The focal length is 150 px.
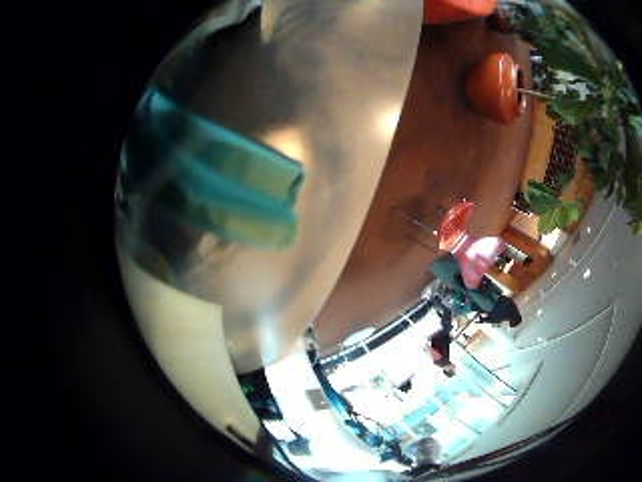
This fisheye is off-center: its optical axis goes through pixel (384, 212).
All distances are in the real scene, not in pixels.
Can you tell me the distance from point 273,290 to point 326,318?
5.799 ft

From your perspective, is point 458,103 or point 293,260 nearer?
point 293,260

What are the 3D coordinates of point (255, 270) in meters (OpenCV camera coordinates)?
(-0.077, 0.034, 0.068)

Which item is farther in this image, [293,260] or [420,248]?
[420,248]

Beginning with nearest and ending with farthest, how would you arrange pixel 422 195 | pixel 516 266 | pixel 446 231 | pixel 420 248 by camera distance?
pixel 446 231
pixel 422 195
pixel 420 248
pixel 516 266

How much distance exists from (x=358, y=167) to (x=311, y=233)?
0.05 metres

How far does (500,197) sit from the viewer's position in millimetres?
3202

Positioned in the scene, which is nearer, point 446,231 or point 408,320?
point 446,231

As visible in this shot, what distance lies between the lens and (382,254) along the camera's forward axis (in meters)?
1.37

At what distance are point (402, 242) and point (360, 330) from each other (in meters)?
1.75

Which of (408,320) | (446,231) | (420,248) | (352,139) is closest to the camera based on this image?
(352,139)

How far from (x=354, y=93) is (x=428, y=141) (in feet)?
3.90

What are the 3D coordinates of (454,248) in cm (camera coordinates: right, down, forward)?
(58.7, 30.4, 119.4)

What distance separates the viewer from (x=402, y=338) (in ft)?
7.92

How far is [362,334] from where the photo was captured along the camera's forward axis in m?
2.00

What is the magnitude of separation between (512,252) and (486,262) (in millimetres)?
6333

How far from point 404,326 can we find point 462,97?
3682 millimetres

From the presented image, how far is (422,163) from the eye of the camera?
115.4cm

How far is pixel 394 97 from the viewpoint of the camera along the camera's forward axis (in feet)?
0.24

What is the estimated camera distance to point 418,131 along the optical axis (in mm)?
991

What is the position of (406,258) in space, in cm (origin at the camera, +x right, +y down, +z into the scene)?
(23.8, 52.2, 166.6)

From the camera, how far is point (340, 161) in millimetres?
73

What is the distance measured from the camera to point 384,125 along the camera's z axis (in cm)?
7.7
